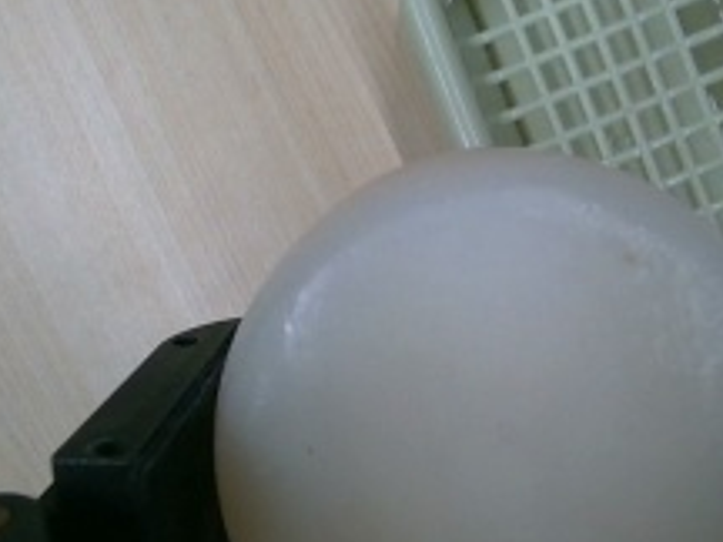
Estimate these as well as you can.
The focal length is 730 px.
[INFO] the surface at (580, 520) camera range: 70 mm.
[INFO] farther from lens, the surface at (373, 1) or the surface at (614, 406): The surface at (373, 1).
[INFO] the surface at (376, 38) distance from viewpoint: 192 mm.
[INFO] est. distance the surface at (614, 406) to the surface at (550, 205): 21 mm.
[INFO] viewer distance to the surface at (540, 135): 168 mm.
